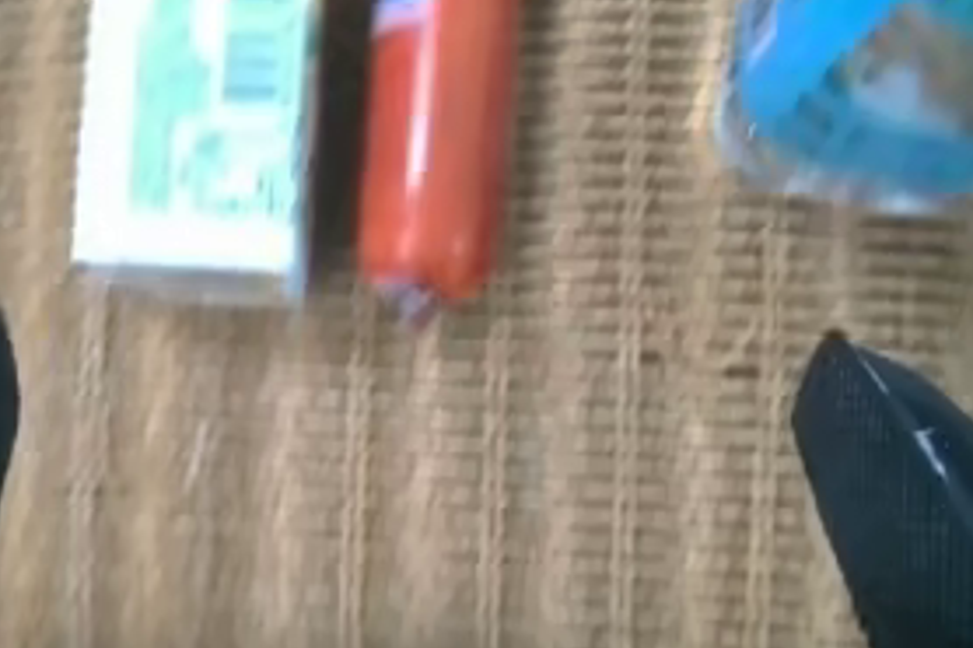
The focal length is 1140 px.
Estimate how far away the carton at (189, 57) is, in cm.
20.8
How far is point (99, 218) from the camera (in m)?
0.205
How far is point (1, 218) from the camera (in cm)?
25.2
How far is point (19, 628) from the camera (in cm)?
24.6
